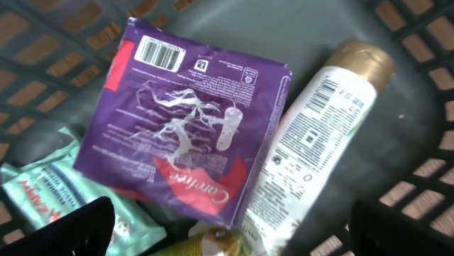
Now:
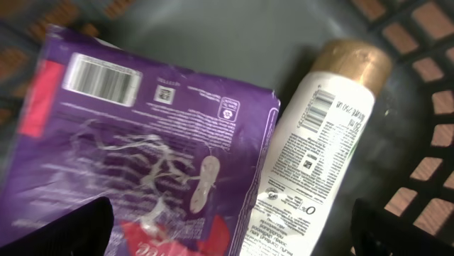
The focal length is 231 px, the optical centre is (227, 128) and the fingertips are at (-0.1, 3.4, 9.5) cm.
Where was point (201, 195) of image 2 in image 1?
[226, 138]
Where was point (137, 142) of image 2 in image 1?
[179, 97]
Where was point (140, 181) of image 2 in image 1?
[176, 124]
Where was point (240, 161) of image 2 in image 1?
[257, 114]
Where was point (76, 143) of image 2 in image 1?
[137, 96]
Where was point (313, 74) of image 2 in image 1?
[324, 68]
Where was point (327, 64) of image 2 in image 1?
[337, 60]
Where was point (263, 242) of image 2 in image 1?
[265, 200]
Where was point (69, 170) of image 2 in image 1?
[130, 114]
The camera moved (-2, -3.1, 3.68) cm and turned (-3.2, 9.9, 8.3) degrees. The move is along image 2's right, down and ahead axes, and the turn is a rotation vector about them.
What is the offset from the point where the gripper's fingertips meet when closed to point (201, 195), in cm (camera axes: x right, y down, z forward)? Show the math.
In image 1: (226, 138)
Lens distortion: small
With the camera's turn undone = (226, 138) rotated by (3.2, -9.9, -8.3) degrees = (186, 128)
Disparity in y = 128 - 195 = -67 px
Pixels from centre = 128 - 128 = 0 px
Depth = (focal length * move down - pixels from centre * move ahead) / disparity = (231 * (-3.1) - 0 * 3.68) / (-67) = (-716.1 - 0) / (-67) = -716.1 / (-67) = 10.7 cm
Right of the camera = (x - centre x) * depth / focal length = (201 - 227) * 10.7 / 231 = -1.2 cm
Down from the camera = (y - centre y) * depth / focal length = (195 - 128) * 10.7 / 231 = 3.1 cm
From the fingertips = (right, down, depth) - fingertips = (-1.2, 3.1, 10.7) - (-0.1, 3.4, 9.5) = (-1.1, -0.3, 1.2) cm
Between the fingers? maybe
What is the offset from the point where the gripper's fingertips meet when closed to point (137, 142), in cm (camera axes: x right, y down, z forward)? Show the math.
In image 1: (179, 97)
Lens distortion: small
With the camera's turn undone = (179, 97) rotated by (3.2, -9.9, -8.3) degrees = (130, 92)
Disparity in y = 92 - 142 = -50 px
Pixels from centre = 92 - 128 = -36 px
Depth = (focal length * move down - pixels from centre * move ahead) / disparity = (231 * (-3.1) - (-36) * 3.68) / (-50) = (-716.1 - (-132.48)) / (-50) = -583.62 / (-50) = 11.7 cm
Right of the camera = (x - centre x) * depth / focal length = (137 - 227) * 11.7 / 231 = -4.6 cm
Down from the camera = (y - centre y) * depth / focal length = (142 - 128) * 11.7 / 231 = 0.7 cm
From the fingertips = (right, down, depth) - fingertips = (-4.6, 0.7, 11.7) - (-0.1, 3.4, 9.5) = (-4.5, -2.7, 2.2) cm
Between the fingers? no
